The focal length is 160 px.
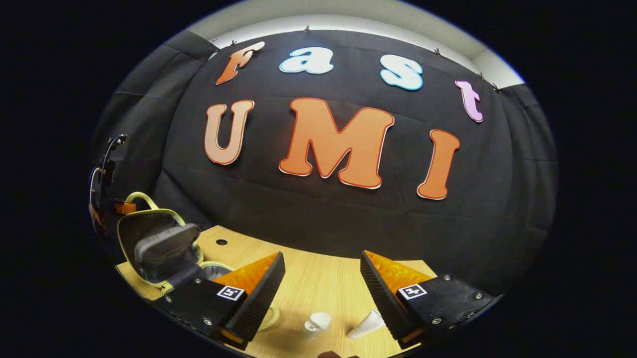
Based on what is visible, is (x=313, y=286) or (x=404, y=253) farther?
(x=404, y=253)

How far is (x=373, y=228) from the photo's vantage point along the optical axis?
562 millimetres

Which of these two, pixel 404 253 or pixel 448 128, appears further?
pixel 404 253

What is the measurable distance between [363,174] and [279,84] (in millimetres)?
501

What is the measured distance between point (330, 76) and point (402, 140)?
37.3cm

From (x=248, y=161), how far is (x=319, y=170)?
0.269 m

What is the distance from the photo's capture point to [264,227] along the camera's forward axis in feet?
2.021

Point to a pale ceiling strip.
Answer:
[348, 20]

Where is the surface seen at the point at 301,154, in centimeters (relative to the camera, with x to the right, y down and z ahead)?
(-6.4, -10.8, 51.6)

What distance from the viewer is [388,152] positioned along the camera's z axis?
19.12 inches

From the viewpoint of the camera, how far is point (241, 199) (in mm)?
587

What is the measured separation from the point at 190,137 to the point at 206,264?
0.647m

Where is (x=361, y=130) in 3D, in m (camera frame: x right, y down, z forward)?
(0.131, -0.196, 0.477)

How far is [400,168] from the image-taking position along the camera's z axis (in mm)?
493

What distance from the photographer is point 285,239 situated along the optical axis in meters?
0.626

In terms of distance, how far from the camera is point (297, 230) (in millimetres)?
603

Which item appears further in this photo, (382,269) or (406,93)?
(406,93)

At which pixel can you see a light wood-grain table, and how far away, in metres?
(318, 284), 0.447 metres

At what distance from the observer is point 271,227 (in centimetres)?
61.2
